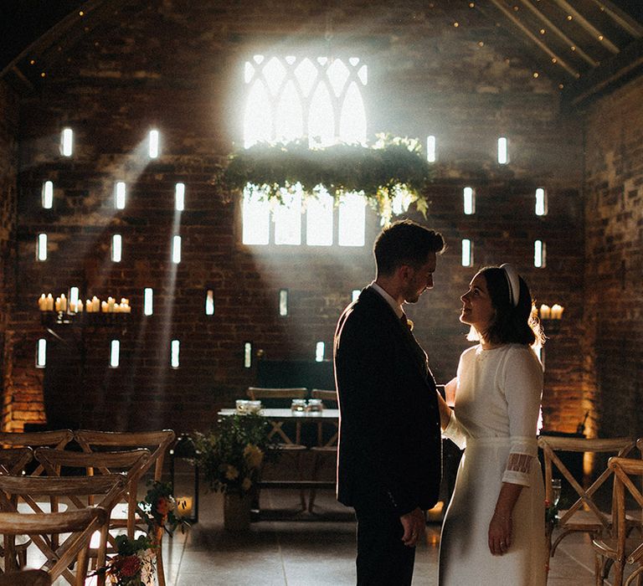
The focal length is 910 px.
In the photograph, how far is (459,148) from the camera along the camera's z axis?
1003 centimetres

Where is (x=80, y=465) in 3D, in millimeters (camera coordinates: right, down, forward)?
(-998, 713, 3771)

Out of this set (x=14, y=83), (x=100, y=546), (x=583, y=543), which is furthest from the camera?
(x=14, y=83)

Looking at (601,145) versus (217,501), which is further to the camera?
(601,145)

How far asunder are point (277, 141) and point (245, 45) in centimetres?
314

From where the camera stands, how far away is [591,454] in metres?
9.66

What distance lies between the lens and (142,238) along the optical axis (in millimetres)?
9828

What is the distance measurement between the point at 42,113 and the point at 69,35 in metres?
0.91

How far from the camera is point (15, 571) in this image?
2.98 m

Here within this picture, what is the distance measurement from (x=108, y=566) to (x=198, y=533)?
3.28 metres

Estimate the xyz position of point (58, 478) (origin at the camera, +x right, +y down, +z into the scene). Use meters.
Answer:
(-0.85, 0.60, 2.95)

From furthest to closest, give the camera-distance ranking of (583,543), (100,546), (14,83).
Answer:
1. (14,83)
2. (583,543)
3. (100,546)

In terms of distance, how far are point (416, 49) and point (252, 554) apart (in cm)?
631

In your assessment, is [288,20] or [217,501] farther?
[288,20]

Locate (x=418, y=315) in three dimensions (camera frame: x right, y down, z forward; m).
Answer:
(1.05, 0.24, 9.91)

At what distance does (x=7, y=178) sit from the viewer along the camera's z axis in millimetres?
9453

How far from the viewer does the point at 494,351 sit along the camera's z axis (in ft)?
9.52

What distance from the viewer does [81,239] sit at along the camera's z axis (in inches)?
385

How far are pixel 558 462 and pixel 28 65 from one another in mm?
7143

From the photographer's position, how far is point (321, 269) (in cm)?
988

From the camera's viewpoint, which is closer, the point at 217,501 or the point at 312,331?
the point at 217,501

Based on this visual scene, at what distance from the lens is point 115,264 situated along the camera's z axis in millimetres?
9773

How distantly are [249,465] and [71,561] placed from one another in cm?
363
